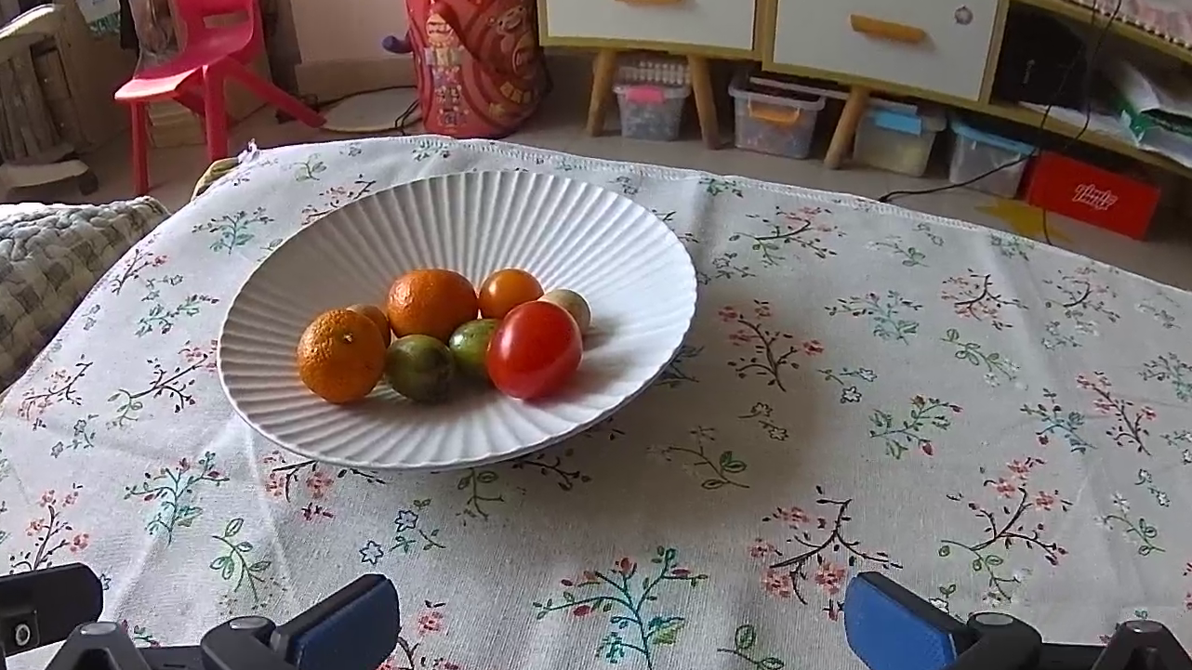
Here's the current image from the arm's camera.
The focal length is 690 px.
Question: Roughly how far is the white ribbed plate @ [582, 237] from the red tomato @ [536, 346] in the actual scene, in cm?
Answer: 10.5 centimetres.

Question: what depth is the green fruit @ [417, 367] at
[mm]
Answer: 262 millimetres.

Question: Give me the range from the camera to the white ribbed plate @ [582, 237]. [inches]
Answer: 13.1 inches.

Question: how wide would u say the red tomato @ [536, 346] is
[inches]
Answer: 1.3 inches.

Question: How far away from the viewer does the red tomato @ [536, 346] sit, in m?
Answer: 0.249 metres.

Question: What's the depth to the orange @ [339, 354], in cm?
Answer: 24.5 centimetres.

